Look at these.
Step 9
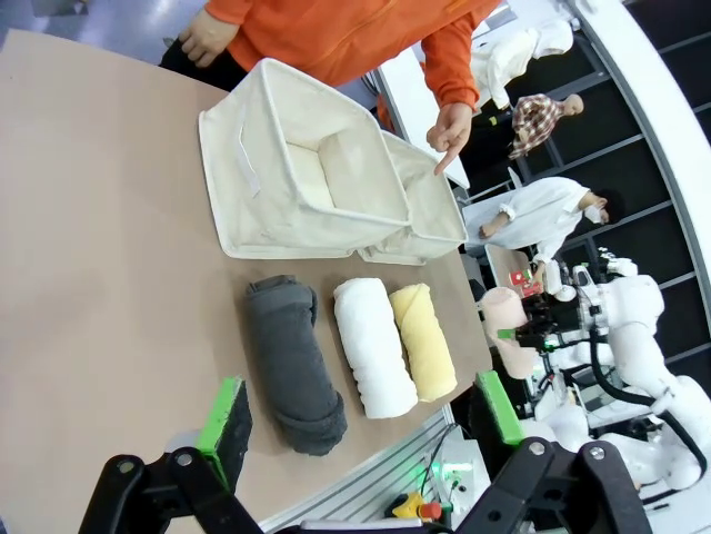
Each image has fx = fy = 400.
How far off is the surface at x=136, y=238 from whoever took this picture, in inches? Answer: 14.9 in
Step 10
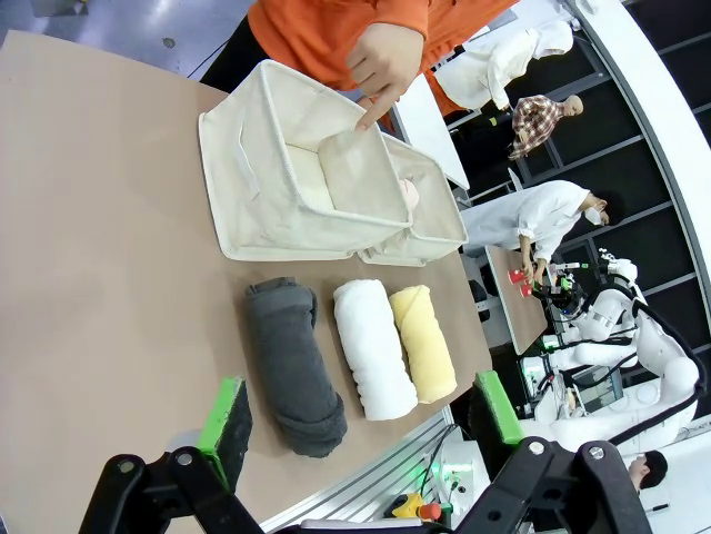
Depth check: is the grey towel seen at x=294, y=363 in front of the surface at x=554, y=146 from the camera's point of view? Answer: yes
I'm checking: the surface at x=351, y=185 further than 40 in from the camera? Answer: no
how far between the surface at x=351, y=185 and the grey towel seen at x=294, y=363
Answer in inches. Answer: 14.4 in
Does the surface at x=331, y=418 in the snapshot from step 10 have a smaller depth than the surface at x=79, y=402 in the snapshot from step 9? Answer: no
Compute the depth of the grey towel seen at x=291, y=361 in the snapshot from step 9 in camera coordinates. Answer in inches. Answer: 16.8 in
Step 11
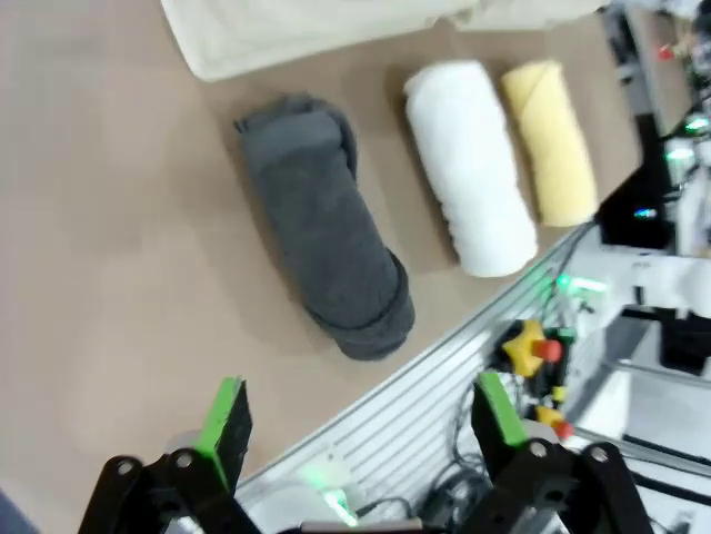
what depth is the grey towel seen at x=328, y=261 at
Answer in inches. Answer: 10.7 in
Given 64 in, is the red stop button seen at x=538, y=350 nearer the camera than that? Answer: yes
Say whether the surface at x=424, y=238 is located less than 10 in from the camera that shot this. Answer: no
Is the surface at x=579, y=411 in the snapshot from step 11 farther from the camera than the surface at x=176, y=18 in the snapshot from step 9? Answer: no
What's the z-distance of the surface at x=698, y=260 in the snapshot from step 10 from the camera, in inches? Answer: 114.6 in
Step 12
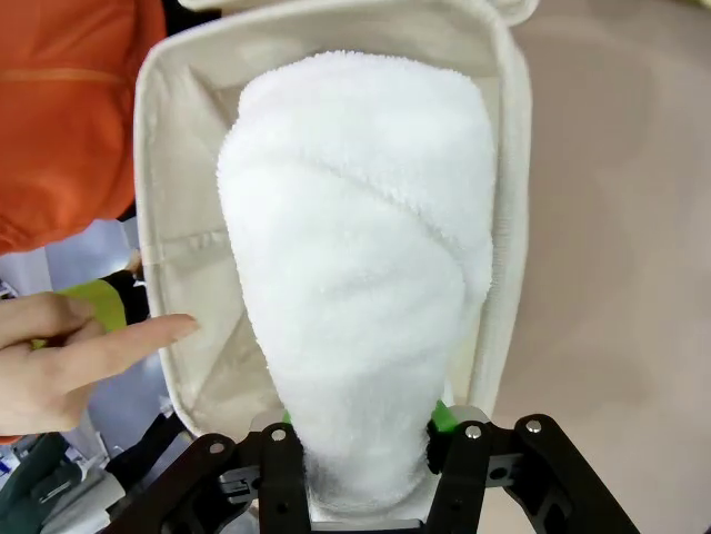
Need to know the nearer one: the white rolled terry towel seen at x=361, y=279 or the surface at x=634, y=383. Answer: the white rolled terry towel seen at x=361, y=279
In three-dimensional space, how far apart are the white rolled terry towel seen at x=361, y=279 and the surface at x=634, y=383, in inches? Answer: 11.2 in
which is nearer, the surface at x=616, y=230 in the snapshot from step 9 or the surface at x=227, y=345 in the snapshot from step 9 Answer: the surface at x=227, y=345 in the snapshot from step 9
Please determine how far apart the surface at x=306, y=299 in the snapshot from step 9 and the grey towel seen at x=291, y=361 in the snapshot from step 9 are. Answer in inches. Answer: 2.8 in
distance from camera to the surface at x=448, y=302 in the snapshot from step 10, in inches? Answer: 39.5 in
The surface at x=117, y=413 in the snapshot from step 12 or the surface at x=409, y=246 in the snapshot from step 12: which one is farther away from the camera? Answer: the surface at x=117, y=413 in the snapshot from step 12
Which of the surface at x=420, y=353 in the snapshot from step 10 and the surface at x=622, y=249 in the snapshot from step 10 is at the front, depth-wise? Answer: the surface at x=420, y=353 in the snapshot from step 10
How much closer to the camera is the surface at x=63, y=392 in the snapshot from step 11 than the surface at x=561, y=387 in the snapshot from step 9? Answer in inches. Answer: 79.2 in
